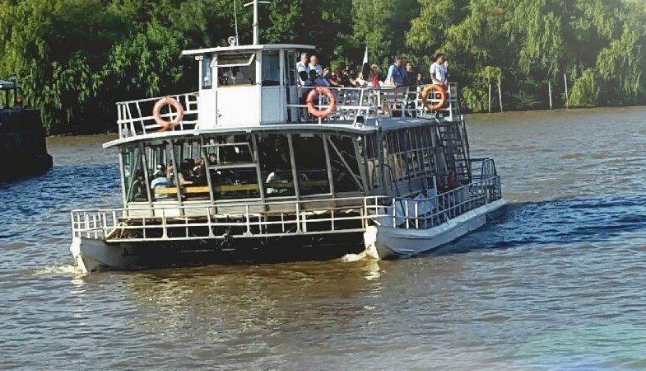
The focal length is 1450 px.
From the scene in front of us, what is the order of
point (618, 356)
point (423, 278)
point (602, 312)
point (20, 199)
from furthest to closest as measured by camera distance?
point (20, 199), point (423, 278), point (602, 312), point (618, 356)

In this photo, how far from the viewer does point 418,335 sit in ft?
77.2

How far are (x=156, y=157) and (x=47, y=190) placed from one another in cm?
3164

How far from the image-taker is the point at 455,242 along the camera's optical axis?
116ft

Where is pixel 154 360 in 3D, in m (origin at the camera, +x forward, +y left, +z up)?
(22.67, 2.59, -2.70)

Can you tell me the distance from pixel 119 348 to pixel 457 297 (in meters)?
6.69

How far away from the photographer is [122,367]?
22343 millimetres

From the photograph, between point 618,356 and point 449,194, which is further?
point 449,194

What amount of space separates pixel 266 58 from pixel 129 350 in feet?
32.6

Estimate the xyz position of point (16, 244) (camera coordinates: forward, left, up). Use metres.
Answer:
(40.85, 8.40, -1.63)

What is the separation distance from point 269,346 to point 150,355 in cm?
187

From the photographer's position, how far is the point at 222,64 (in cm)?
3200

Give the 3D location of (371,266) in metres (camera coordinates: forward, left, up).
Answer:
(31.16, -1.04, -1.74)

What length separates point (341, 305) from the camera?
26.9 m

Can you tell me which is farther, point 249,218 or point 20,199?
point 20,199

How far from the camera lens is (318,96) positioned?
31.2m

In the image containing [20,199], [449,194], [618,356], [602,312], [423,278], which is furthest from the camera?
[20,199]

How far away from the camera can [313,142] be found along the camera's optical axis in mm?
31048

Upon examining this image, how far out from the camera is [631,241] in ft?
113

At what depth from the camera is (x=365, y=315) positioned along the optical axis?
25.7 m

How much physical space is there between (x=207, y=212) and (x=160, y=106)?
2.66m

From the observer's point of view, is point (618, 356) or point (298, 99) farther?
point (298, 99)

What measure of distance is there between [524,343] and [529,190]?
29.0 m
